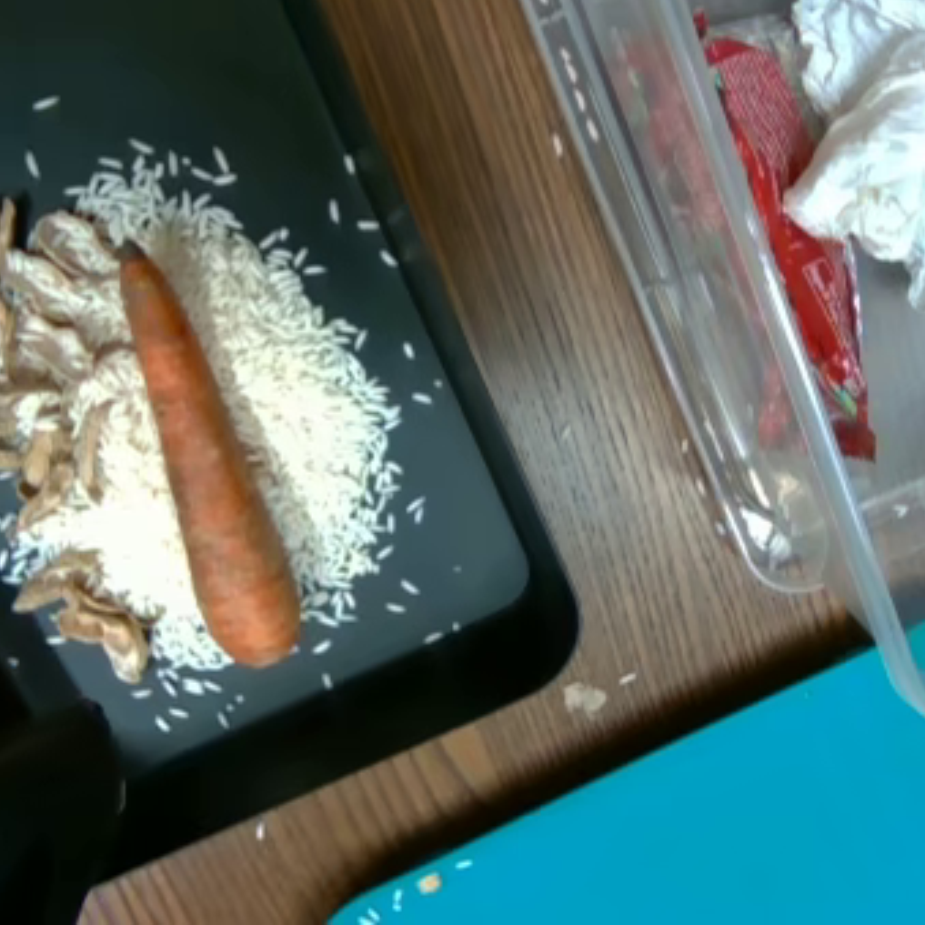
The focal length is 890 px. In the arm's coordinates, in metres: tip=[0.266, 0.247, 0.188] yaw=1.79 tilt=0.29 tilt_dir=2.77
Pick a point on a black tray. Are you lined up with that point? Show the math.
Black tray: pixel (178, 50)
Where the gripper would land: (442, 412)
Error right in the image ≈ -0.072 m
Error up in the image ≈ 0.104 m
Image right, in the arm's axes = (cos(yaw), sin(yaw)) = (cos(1.79), sin(1.79)) = (-0.217, 0.976)
Image up, in the arm's axes = (-sin(yaw), cos(yaw)) = (-0.976, -0.217)
Move = error right × image right + error up × image up = -0.072 × (-0.217, 0.976) + 0.104 × (-0.976, -0.217) = (-0.086, -0.093) m
Goal = tip + move = (0.266, 0.247) + (-0.086, -0.093) = (0.180, 0.154) m
Length of the move = √((-0.086)² + (-0.093)²) = 0.127 m
Lined up (within 0.02 m)? 0.127 ≥ 0.02, so no
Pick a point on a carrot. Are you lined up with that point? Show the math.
Carrot: pixel (246, 588)
Where the gripper would land: (442, 412)
Error right in the image ≈ -0.058 m
Error up in the image ≈ -0.045 m
Image right, in the arm's axes = (cos(yaw), sin(yaw)) = (cos(1.79), sin(1.79)) = (-0.217, 0.976)
Image up, in the arm's axes = (-sin(yaw), cos(yaw)) = (-0.976, -0.217)
Move = error right × image right + error up × image up = -0.058 × (-0.217, 0.976) + (-0.045) × (-0.976, -0.217) = (0.057, -0.047) m
Goal = tip + move = (0.266, 0.247) + (0.057, -0.047) = (0.323, 0.200) m
Length of the move = √(0.057² + (-0.047)²) = 0.074 m
Lined up (within 0.02 m)? 0.074 ≥ 0.02, so no
